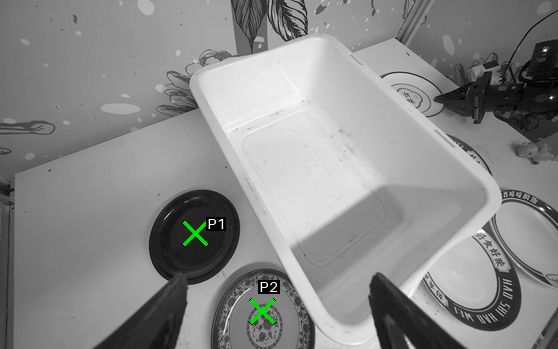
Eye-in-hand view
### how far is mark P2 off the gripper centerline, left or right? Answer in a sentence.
The sideways correction needed to align the end effector with mark P2 is 2.1 cm left.

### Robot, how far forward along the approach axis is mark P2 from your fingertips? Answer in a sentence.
In the pointing direction, the distance still to close between the jaws and mark P2 is 12.2 cm.

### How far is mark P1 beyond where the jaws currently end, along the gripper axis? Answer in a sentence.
In the gripper's forward direction, the gap from the tips to mark P1 measures 20.7 cm.

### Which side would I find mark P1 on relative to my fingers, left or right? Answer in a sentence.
Relative to the gripper, mark P1 is on the left.

